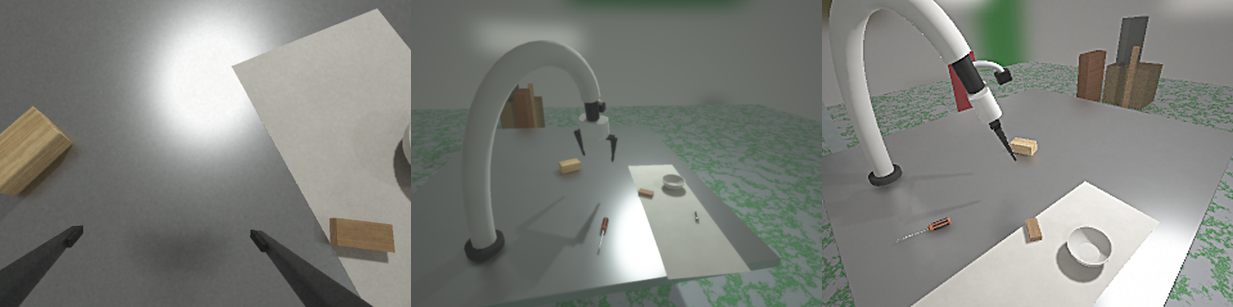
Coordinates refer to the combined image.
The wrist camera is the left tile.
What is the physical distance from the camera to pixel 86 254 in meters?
0.26

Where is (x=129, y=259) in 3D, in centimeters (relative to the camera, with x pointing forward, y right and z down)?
(26.5, -7.8, 10.9)

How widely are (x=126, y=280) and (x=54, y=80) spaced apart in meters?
0.25

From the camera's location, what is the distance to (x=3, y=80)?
0.30m

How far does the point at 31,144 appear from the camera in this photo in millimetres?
251

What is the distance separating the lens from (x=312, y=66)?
1.129 feet

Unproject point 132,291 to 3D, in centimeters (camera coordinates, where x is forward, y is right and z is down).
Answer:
(25.8, -7.3, 13.7)

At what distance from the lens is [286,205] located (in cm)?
29.5

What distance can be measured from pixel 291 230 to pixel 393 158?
140 mm

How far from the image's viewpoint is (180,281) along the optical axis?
0.27m

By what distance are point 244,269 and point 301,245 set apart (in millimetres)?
63

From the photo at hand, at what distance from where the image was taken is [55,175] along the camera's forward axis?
0.920ft

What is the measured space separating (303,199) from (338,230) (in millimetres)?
42

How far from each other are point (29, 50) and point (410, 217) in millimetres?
479

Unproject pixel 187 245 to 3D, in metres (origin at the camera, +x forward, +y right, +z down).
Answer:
(0.275, -0.020, 0.095)

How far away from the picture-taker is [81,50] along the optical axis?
1.069 ft

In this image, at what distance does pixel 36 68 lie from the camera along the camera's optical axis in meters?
0.31
